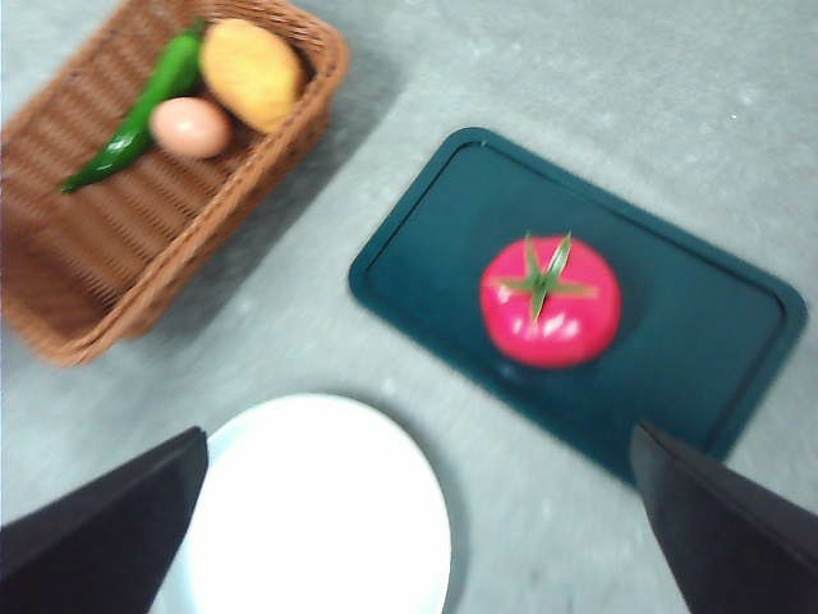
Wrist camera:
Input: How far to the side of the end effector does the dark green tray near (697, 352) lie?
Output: That's 6.8 inches to the right.
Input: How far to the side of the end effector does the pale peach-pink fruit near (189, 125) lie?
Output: That's 6.4 inches to the left.
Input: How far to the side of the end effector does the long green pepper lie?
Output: That's 8.1 inches to the left.
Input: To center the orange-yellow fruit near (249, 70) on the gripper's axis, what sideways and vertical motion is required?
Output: Shift 4.5 inches to the left and 3.1 inches up.
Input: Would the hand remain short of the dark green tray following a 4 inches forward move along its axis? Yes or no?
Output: yes
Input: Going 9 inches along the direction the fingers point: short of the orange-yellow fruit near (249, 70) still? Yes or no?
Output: yes
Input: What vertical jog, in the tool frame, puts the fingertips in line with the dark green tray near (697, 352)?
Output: In the end effector's frame, the vertical correction needed to align with the dark green tray near (697, 352) is 3.4 inches down.
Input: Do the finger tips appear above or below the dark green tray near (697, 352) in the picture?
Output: In the picture, the finger tips are below the dark green tray near (697, 352).
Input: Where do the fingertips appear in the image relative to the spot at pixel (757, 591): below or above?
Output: In the image, the fingertips are above the spot at pixel (757, 591).
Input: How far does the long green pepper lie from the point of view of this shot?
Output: I'd estimate 16.9 inches.
